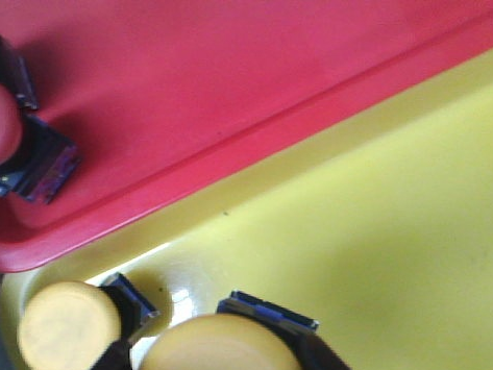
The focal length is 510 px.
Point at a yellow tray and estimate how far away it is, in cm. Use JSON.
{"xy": [396, 228], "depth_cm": 26.3}
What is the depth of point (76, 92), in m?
0.280
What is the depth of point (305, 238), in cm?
26.5
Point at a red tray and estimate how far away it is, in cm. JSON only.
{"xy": [174, 93], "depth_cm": 27.7}
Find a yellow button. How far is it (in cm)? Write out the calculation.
Position in the image: (70, 323)
Opposite edges: (30, 367), (100, 290)
Apparent span = √((100 - 30)² + (367 - 290)²) = 104 px
Actual span ≈ 3.8 cm
Distance from the camera = focal length · actual span / apparent span = 510 · 3.8 / 104 = 18.6 cm
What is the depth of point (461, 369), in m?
0.254
